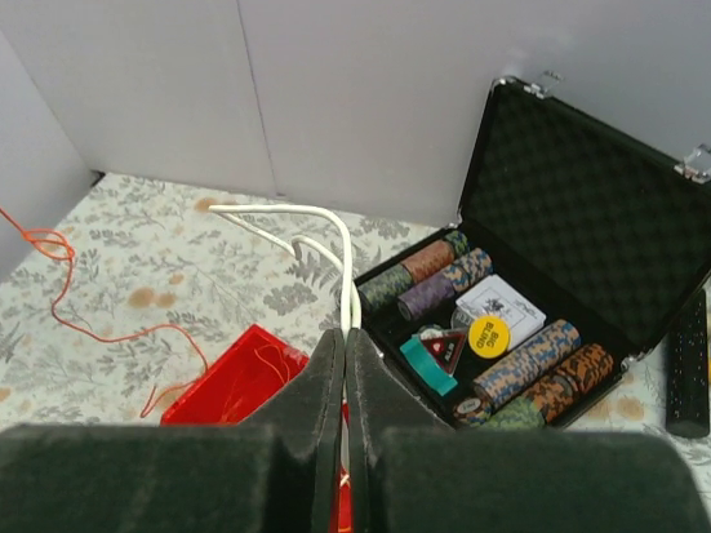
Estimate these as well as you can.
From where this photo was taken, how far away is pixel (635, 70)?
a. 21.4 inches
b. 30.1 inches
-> a
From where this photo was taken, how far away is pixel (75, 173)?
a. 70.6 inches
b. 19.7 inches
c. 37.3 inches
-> c
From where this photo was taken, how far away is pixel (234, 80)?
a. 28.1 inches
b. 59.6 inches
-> a
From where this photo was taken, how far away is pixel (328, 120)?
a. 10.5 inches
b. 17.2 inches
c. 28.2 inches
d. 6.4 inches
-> c
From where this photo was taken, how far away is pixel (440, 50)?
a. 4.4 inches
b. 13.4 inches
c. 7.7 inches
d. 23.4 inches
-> d
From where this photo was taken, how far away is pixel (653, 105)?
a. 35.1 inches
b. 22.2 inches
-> b
